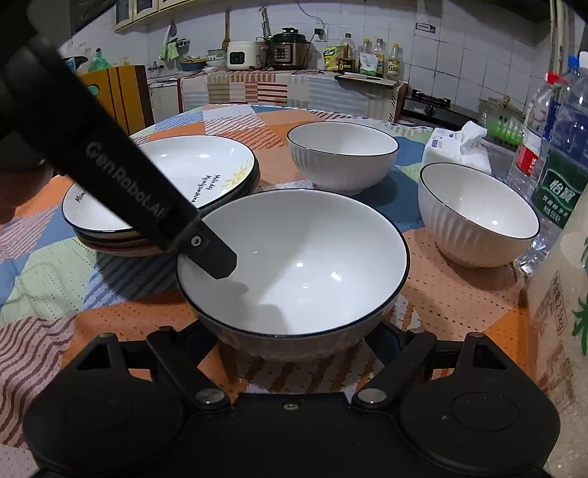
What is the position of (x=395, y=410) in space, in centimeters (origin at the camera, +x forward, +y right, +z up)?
(5.4, 2.5, -3.6)

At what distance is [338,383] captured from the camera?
14.3cm

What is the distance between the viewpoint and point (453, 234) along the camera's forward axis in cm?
17.7

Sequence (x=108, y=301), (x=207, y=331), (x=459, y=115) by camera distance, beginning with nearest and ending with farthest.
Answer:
(x=207, y=331) → (x=108, y=301) → (x=459, y=115)

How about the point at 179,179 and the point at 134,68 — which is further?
the point at 134,68

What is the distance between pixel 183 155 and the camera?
30.5 centimetres

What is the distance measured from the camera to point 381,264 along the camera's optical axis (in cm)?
13.9

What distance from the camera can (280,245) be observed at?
175 mm

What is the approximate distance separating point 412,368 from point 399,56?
69.66 inches

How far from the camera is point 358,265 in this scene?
6.07 inches

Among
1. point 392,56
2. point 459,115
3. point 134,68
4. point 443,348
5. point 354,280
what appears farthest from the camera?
point 392,56

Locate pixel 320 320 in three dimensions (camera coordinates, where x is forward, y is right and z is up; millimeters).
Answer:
(146, 16, -34)

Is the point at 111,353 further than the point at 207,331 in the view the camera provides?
No

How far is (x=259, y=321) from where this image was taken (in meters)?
0.146

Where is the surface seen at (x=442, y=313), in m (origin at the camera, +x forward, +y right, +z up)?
(0.176, 0.111, -0.041)

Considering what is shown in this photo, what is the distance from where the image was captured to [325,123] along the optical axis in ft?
1.024

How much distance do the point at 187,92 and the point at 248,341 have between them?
1.870m

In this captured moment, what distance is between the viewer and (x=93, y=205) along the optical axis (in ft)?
0.759

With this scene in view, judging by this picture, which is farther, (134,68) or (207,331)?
(134,68)

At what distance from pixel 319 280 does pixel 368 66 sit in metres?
1.610

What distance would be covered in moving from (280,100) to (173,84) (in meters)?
0.822

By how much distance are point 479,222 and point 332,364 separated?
204 mm

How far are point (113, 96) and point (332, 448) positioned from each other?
904 mm
